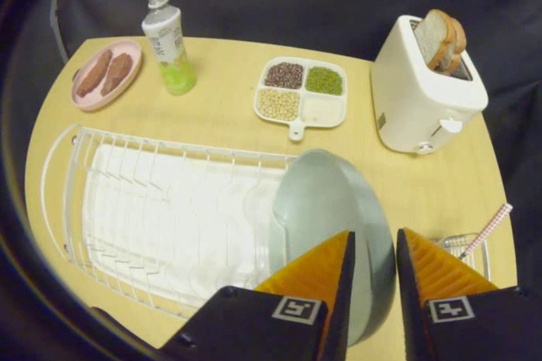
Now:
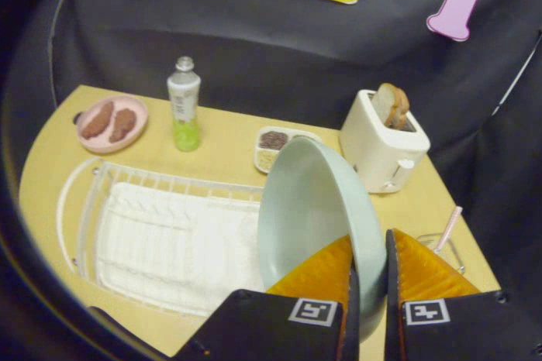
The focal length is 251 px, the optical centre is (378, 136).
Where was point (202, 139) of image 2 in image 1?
[199, 78]
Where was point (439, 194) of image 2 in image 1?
[485, 164]
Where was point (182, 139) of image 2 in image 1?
[170, 83]
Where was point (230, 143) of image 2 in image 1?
[230, 81]
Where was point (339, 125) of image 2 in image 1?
[372, 55]
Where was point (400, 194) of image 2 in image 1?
[437, 156]
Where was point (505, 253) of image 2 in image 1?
[534, 232]
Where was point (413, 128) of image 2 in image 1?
[468, 75]
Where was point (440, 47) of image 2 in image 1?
out of view
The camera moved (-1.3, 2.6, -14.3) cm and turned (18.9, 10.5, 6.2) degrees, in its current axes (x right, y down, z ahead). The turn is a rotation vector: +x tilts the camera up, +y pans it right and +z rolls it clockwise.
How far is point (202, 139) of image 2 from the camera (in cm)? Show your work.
In image 1: (199, 78)
Lens distortion: too large to triangulate
Depth by eye ≈ 47.7 cm
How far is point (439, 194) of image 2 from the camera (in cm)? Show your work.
In image 1: (485, 164)
Lens distortion: too large to triangulate
Depth by eye ≈ 61.8 cm
